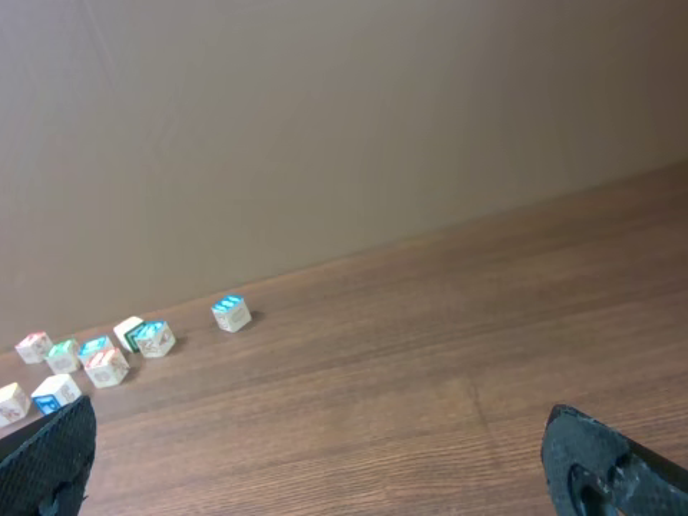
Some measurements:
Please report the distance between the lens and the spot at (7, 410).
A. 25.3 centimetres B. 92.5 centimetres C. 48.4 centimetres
C
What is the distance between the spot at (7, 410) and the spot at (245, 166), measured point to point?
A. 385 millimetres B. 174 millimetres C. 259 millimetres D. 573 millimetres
A
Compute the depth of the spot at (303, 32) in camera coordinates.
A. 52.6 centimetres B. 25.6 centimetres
A
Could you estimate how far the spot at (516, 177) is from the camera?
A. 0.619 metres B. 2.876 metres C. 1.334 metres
A
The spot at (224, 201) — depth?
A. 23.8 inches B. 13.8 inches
A
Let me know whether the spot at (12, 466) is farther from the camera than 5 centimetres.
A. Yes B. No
A
